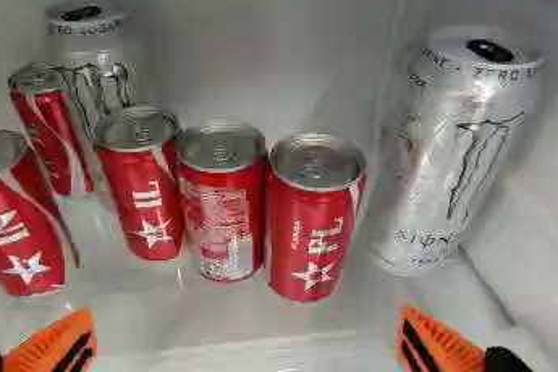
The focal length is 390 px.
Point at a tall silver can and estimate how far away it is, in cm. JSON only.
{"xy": [456, 152], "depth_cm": 20.8}
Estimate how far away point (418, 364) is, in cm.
15.8
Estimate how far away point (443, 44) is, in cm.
20.0
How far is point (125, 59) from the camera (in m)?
0.252
